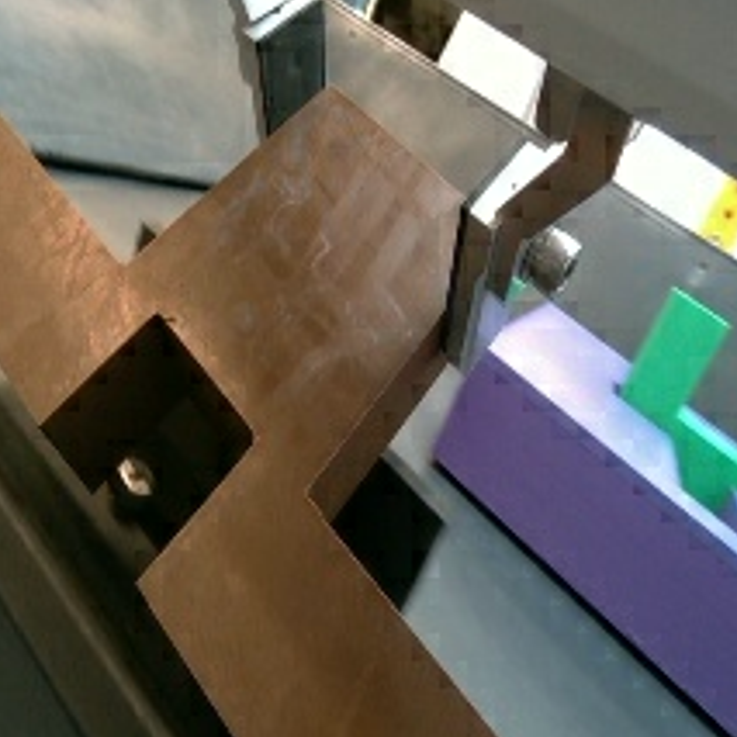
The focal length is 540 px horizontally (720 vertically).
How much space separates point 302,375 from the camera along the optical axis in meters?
0.12

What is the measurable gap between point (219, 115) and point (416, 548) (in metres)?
0.36

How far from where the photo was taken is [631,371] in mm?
322

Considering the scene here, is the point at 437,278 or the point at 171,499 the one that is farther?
the point at 171,499

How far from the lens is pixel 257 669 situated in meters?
0.09

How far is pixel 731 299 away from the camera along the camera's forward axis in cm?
48.1

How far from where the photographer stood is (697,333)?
0.30 meters

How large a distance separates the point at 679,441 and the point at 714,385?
21.3 centimetres

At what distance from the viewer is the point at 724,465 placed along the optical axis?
11.92 inches

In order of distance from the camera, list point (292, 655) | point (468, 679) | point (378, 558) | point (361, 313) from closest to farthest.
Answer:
point (292, 655) < point (361, 313) < point (378, 558) < point (468, 679)

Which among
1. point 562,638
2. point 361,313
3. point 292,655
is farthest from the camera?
point 562,638

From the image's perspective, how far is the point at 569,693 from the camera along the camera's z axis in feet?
0.65

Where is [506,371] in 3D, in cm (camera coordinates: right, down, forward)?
(6.3, 0.1, 24.9)

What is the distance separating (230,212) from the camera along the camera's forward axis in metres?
0.13

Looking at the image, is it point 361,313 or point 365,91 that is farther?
point 365,91

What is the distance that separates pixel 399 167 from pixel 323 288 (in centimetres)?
3.7

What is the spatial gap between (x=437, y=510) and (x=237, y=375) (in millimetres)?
57

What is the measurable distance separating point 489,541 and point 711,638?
0.09 m

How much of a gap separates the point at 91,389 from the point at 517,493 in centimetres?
19.2

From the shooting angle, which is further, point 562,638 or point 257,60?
point 562,638

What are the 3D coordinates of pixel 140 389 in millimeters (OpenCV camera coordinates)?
(-55, 4, 128)

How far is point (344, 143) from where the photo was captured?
5.71 inches

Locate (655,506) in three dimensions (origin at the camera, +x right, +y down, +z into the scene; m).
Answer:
(0.119, 0.043, 0.228)
